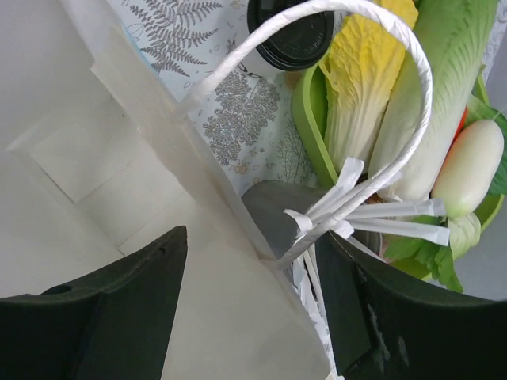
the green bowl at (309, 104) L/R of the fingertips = right
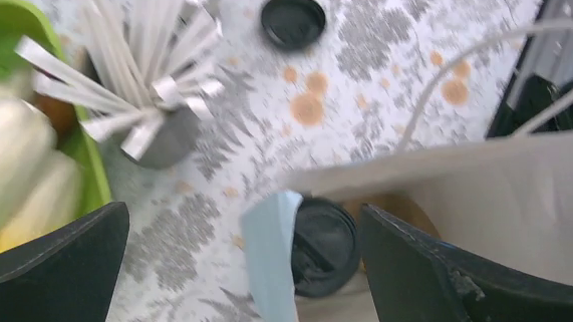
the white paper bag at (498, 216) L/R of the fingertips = right
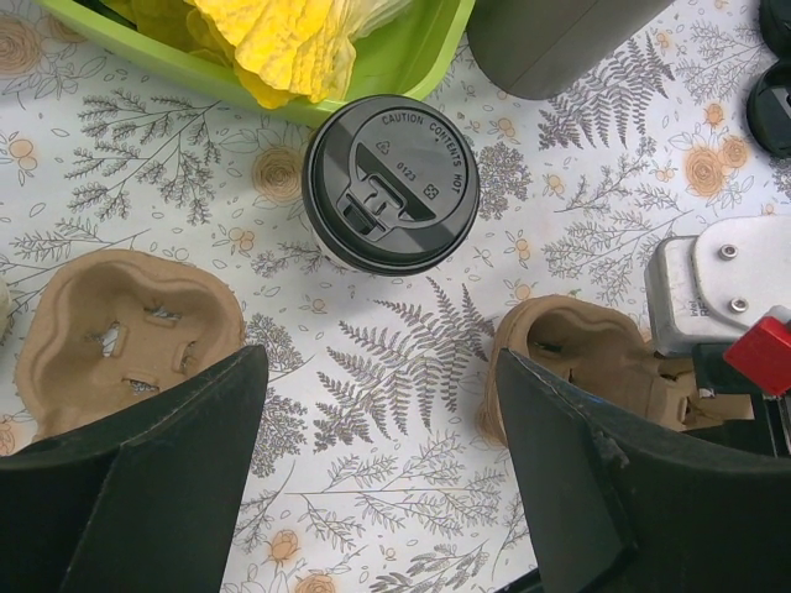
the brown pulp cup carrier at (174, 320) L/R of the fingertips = left
